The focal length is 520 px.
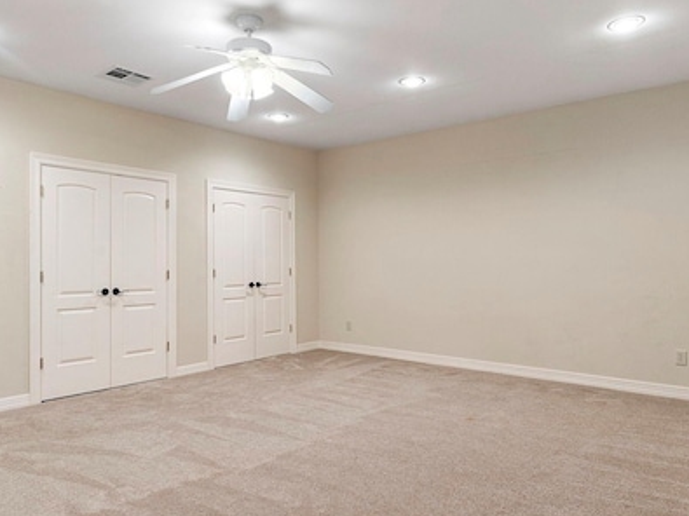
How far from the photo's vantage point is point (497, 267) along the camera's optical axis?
226 inches

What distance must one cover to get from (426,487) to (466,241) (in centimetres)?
367

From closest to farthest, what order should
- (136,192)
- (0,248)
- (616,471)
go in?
(616,471), (0,248), (136,192)

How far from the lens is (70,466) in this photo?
9.73ft

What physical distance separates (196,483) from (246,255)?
3842mm

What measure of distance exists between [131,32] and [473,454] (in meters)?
3.55

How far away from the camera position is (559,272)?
533 centimetres

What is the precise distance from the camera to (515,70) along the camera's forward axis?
4385 mm

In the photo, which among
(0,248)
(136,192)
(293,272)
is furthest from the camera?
(293,272)

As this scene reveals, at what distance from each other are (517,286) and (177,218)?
368cm

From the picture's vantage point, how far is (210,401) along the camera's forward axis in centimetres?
444

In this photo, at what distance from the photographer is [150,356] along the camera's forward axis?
5.24 meters

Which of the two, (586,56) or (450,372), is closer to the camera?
(586,56)

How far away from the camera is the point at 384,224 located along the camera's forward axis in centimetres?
673

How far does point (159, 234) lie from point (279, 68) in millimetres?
2516

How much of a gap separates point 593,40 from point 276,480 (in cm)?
361

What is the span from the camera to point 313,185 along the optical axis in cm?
736

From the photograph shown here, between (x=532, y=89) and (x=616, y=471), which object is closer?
(x=616, y=471)

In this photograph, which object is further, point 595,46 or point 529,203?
point 529,203

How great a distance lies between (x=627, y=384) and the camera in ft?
16.0

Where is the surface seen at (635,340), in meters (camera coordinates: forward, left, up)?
(4.86, -2.66, -0.77)

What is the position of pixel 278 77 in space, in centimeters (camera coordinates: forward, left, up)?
(345, 44, 116)

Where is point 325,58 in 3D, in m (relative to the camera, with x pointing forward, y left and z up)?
(4.06, 0.15, 1.51)
